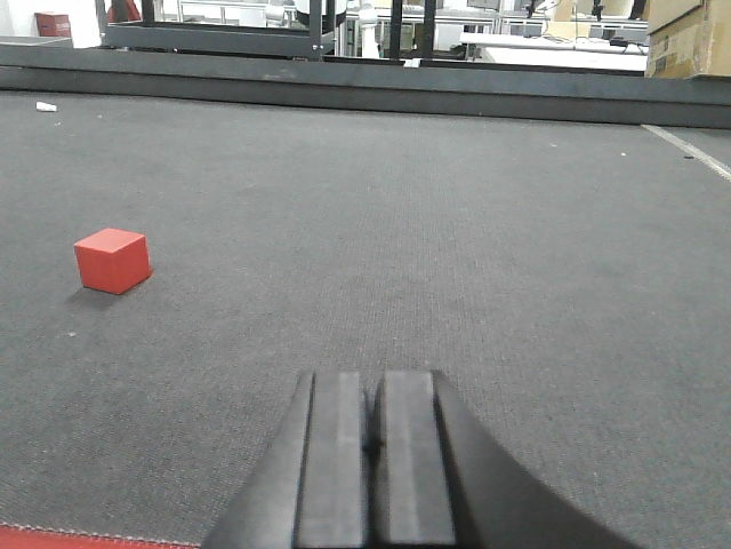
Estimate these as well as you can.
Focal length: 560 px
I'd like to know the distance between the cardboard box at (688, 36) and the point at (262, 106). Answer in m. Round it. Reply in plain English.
The real-world distance between the cardboard box at (688, 36) and the point at (262, 106) is approximately 0.72 metres.
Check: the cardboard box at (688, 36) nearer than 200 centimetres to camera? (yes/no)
yes
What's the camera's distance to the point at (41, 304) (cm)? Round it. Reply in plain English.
Measured from the camera, the point at (41, 304) is 40 centimetres away.
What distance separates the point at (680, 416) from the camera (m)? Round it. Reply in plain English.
In this image, the depth of the point at (680, 416) is roughly 0.31 metres.
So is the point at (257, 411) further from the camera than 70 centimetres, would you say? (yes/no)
no
